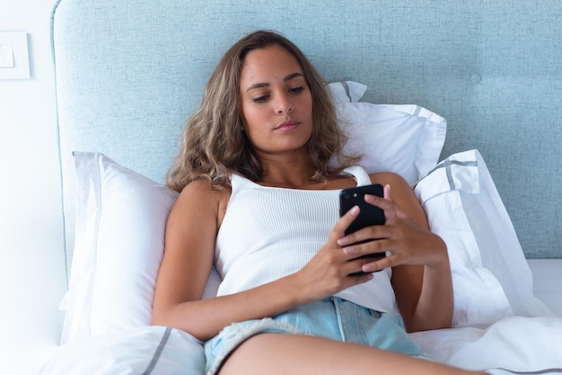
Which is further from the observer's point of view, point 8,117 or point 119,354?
point 8,117

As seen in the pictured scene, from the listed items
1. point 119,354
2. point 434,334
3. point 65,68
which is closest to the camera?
point 119,354

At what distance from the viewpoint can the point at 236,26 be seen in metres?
1.75

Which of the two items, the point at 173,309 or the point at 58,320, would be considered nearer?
the point at 173,309

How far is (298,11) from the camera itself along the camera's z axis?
1.76m

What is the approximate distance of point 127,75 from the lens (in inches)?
67.8

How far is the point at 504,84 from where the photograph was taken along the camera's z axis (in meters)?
1.81

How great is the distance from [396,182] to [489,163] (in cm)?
36

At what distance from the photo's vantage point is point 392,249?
1.16 m

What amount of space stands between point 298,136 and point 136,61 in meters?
0.47

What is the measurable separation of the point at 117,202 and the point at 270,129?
1.19 ft

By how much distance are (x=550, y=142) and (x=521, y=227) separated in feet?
0.75

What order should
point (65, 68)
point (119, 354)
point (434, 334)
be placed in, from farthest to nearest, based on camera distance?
point (65, 68) > point (434, 334) > point (119, 354)

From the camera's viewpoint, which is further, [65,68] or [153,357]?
[65,68]

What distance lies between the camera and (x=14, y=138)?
6.49 ft

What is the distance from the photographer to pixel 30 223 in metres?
2.01

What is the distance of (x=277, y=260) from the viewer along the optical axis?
1.34m

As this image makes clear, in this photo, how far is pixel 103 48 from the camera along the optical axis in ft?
5.64

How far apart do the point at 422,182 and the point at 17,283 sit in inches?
44.4

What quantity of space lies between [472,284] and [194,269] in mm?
575

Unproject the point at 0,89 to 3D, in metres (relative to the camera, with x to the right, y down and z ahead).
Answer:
(-0.77, -0.27, 1.96)

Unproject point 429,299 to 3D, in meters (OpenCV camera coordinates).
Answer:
(0.28, 0.21, 1.35)

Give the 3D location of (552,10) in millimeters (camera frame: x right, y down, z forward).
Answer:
(680, -443, 1790)
